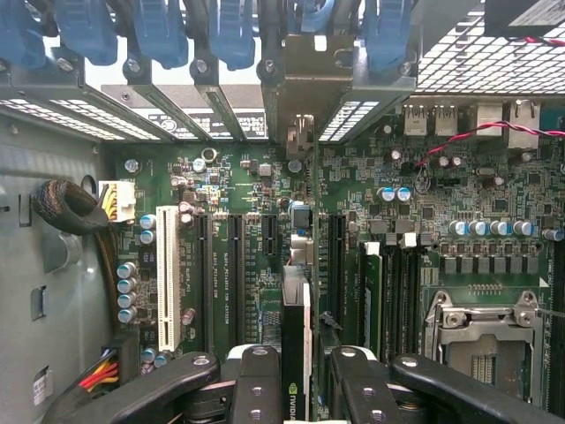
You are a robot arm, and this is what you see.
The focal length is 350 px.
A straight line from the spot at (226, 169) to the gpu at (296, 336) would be 0.122 m long.
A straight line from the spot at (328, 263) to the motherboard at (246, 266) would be 0.051 m long.
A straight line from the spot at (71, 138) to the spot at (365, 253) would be 0.172 m long.
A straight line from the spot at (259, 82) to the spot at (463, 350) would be 0.207 m long.
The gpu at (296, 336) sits 0.122 m from the camera.
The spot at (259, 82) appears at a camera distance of 0.109 m.
